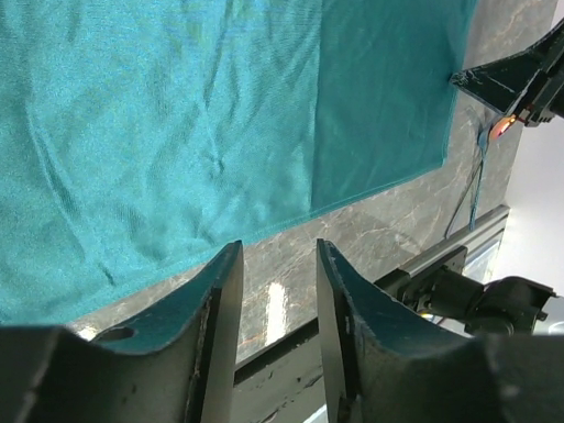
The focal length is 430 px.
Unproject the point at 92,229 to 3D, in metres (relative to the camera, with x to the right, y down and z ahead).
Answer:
(-0.103, 0.009, 0.234)

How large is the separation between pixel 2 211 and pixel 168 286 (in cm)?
11.5

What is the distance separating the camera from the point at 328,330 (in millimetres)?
117

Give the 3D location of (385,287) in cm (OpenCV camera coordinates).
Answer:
(12.6, 9.3, 53.0)

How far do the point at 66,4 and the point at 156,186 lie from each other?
4.09 inches

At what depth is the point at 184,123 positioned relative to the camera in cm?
25.2

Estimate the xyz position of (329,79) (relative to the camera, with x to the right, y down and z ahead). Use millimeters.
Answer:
(37, -102, 329)

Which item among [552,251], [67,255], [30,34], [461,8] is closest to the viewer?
[30,34]

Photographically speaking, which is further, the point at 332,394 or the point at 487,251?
the point at 487,251

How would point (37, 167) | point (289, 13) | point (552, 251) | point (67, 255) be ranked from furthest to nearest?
point (552, 251), point (289, 13), point (67, 255), point (37, 167)

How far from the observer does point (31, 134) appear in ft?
0.64

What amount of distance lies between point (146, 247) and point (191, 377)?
0.20 meters

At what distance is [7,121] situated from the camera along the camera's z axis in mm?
187

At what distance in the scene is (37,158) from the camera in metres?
0.20

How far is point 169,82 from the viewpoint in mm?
236

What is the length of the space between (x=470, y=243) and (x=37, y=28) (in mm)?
689

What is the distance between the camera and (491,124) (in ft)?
2.01

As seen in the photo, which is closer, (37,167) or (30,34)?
(30,34)

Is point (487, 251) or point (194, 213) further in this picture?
point (487, 251)

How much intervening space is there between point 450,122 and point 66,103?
43.6cm

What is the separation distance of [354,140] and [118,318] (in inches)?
9.41

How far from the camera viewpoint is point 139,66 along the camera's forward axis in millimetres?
220

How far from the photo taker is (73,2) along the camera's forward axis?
18.9cm
